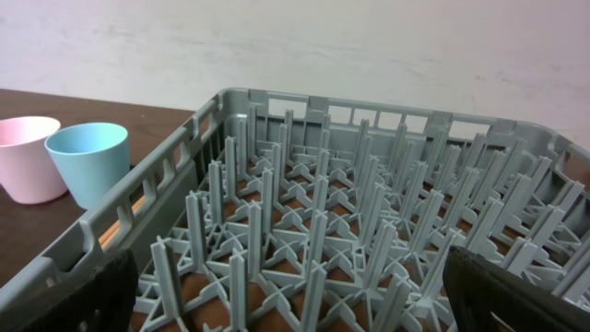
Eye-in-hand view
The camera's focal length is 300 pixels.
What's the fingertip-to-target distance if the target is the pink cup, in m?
0.36 m
